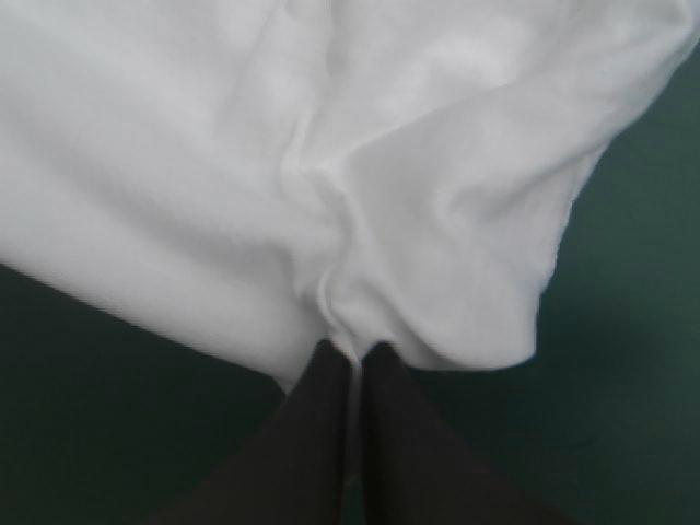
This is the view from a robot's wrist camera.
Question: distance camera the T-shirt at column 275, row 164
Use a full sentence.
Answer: The T-shirt at column 275, row 164 appears at a camera distance of 14.3 cm.

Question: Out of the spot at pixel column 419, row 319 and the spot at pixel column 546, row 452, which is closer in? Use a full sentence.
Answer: Measured from the camera, the closer of the spot at pixel column 419, row 319 and the spot at pixel column 546, row 452 is the spot at pixel column 419, row 319.

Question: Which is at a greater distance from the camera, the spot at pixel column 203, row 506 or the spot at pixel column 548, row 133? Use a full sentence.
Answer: Comparing the spot at pixel column 548, row 133 and the spot at pixel column 203, row 506, the more distant object is the spot at pixel column 548, row 133.

